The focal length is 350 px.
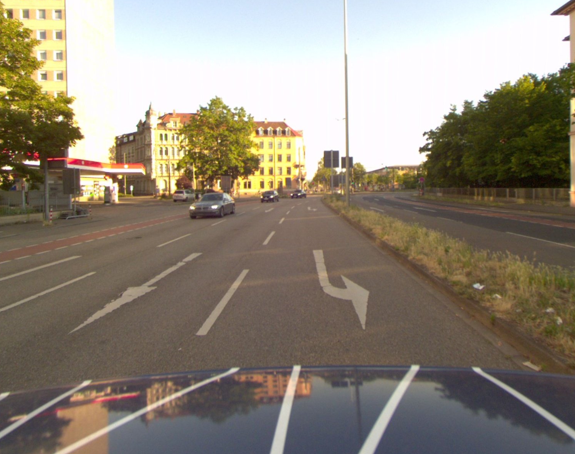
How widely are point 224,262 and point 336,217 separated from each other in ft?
35.7

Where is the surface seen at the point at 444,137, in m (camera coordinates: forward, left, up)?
(41.02, -19.14, 10.89)

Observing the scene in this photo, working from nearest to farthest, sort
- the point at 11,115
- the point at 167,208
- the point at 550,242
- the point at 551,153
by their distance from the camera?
the point at 550,242 < the point at 11,115 < the point at 551,153 < the point at 167,208

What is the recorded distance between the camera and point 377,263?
7.55m

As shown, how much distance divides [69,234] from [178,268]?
35.0 feet

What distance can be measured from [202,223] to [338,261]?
11.4m

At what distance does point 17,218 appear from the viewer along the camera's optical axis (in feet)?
61.2

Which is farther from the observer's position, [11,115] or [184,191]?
[184,191]

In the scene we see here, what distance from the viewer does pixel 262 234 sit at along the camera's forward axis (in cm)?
1262

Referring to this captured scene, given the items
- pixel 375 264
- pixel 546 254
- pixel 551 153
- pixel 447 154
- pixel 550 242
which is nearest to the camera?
pixel 375 264

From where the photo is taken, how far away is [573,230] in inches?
490

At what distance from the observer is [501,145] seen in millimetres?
27932

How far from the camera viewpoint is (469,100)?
4156 cm

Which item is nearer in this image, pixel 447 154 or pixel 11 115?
pixel 11 115

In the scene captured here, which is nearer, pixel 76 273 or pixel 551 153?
pixel 76 273

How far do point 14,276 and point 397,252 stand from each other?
27.0 ft

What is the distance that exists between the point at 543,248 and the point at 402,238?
3557 millimetres

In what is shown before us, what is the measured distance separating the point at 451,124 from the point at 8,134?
121 feet

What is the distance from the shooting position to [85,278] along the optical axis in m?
7.23

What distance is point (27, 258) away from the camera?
9851mm

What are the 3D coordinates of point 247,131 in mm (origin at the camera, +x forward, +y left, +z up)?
(56247, 6577, 15800)

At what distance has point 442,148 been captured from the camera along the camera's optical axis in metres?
36.7

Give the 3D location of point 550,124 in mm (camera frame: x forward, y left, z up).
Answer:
(26025, -20625, 7993)
